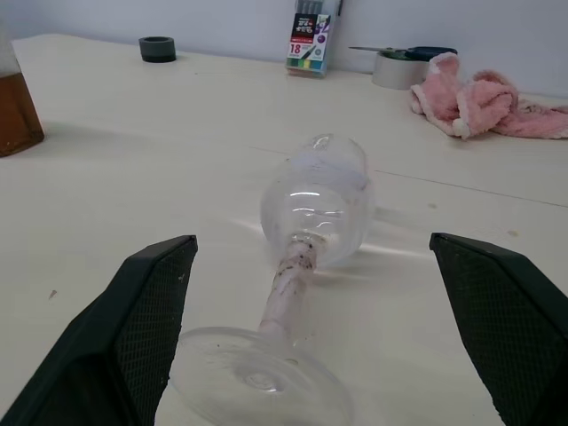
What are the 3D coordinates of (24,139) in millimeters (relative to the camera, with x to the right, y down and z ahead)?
(-262, -74, 355)

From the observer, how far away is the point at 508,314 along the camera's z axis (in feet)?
0.23

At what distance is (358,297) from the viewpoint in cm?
20.8

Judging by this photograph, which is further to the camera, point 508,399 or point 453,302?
point 453,302

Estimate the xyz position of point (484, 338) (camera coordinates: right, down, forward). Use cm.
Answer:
(4.5, 2.8, 7.7)

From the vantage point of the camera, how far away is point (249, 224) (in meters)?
0.27

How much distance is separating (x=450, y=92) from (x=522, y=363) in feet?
1.65

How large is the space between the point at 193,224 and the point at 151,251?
18.8cm

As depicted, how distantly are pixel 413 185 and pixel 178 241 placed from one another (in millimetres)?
285

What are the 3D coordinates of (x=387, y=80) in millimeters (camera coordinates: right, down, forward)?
(191, -233, 618)

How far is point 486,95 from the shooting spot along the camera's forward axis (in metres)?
0.44

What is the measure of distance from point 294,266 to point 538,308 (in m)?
0.13

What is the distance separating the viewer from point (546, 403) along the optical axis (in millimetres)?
61

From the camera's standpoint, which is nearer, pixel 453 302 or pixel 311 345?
pixel 453 302

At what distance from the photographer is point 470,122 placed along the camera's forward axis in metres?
0.42

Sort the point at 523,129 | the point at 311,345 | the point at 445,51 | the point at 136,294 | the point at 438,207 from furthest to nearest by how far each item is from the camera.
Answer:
the point at 445,51 → the point at 523,129 → the point at 438,207 → the point at 311,345 → the point at 136,294

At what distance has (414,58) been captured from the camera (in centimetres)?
61.2

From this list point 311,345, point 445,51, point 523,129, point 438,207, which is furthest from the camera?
point 445,51

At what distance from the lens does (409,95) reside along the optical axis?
0.59 m

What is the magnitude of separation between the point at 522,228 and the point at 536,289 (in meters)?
0.26

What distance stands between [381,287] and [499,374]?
0.480 feet

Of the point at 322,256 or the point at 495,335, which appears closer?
the point at 495,335

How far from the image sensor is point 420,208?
0.30 meters
